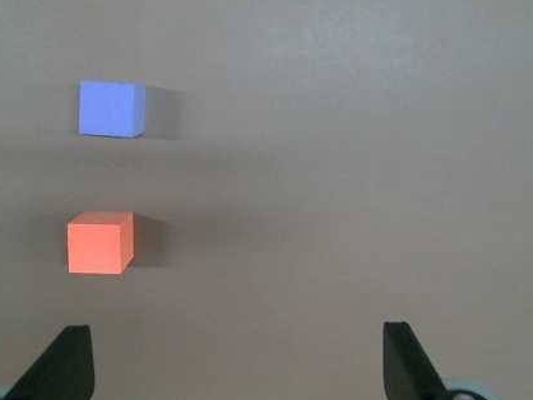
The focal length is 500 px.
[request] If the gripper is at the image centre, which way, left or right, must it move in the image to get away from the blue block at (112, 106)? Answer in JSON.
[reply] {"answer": "right"}
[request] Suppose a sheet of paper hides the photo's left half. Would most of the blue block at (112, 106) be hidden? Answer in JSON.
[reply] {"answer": "yes"}
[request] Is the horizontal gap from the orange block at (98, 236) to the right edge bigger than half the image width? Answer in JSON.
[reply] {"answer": "yes"}
